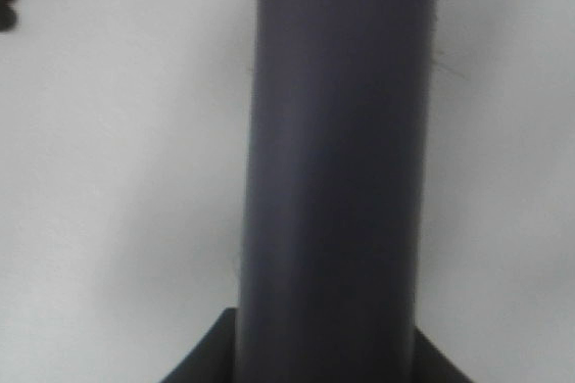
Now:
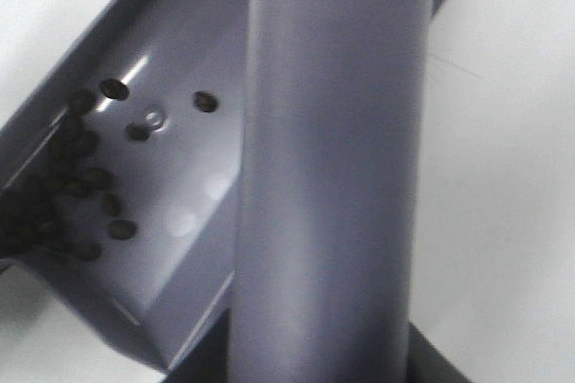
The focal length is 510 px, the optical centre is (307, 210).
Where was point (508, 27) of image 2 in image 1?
out of view
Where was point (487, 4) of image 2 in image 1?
out of view
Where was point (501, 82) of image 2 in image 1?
out of view
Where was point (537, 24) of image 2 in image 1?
out of view
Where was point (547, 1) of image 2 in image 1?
out of view
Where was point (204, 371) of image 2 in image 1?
on the gripper
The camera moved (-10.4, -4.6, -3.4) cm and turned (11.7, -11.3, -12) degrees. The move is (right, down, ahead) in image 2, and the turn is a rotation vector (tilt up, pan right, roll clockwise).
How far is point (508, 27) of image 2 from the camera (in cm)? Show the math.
In image 1: out of view, so can't triangulate
Depth by eye ≈ 21.4 cm
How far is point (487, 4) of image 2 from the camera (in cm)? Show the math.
In image 1: out of view, so can't triangulate
Depth by eye ≈ 21.5 cm
